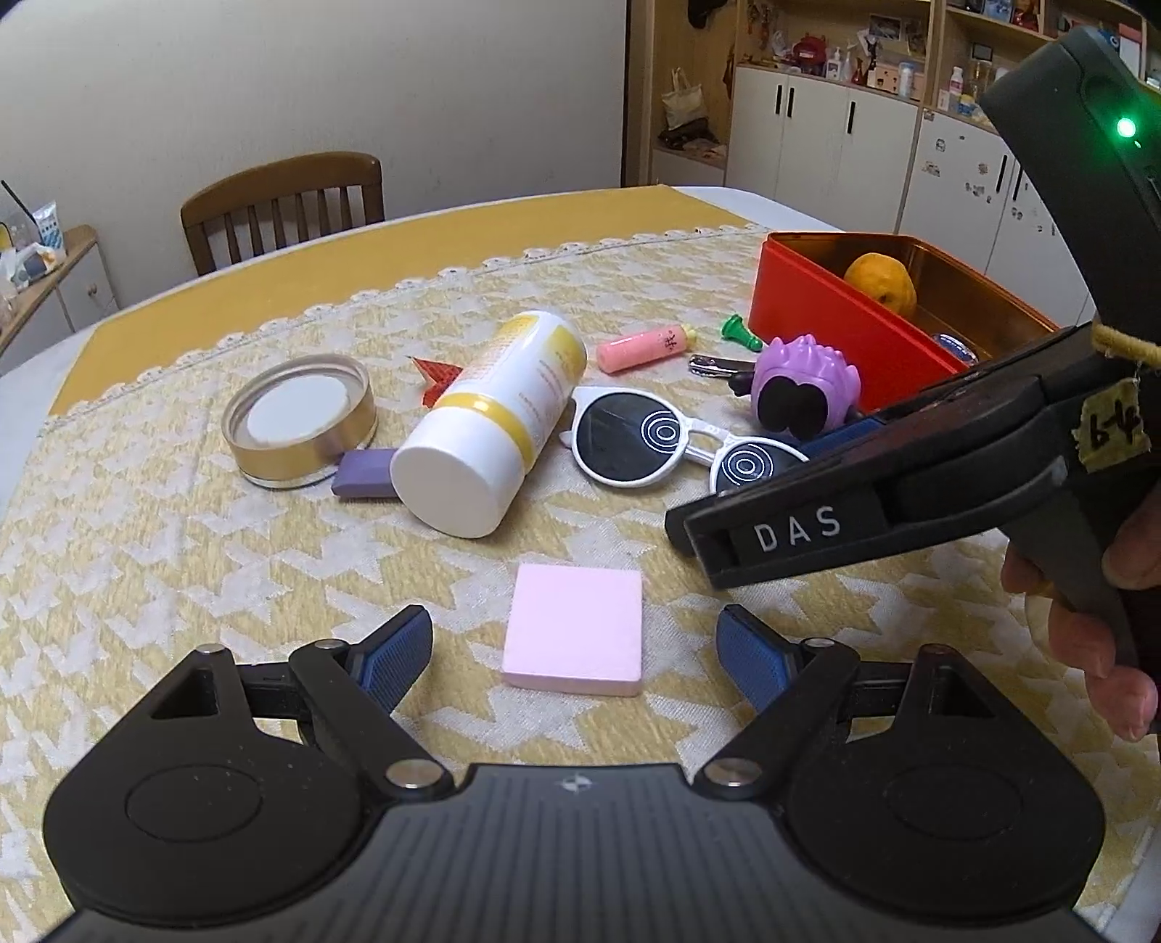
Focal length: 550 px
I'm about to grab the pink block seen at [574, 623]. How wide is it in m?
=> 0.041 m
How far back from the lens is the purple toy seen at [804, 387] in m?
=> 0.217 m
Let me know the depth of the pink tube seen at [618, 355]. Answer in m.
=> 0.279 m
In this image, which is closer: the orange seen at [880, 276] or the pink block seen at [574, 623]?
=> The pink block
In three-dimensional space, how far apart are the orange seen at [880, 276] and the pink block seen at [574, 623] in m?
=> 0.290 m
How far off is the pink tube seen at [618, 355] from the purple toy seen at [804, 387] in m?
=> 0.101 m
